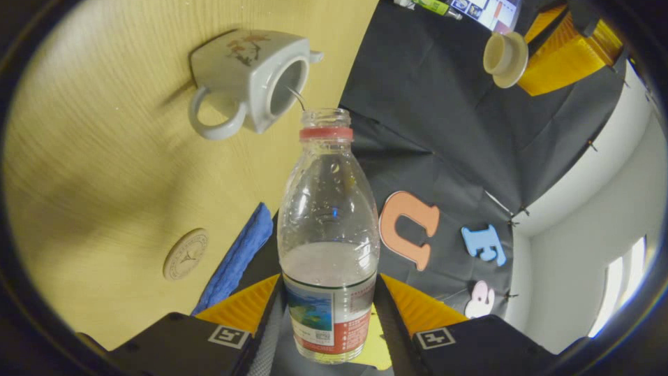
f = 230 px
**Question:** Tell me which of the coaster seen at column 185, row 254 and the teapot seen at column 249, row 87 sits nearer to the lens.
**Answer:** teapot

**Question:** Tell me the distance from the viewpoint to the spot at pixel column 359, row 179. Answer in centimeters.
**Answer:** 11.7

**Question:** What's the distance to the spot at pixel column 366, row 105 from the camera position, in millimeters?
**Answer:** 1036

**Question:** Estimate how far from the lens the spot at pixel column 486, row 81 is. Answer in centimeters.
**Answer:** 81.0

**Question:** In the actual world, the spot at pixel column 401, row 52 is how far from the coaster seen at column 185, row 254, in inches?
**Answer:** 42.9

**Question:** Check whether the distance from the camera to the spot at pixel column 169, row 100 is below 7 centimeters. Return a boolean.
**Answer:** False

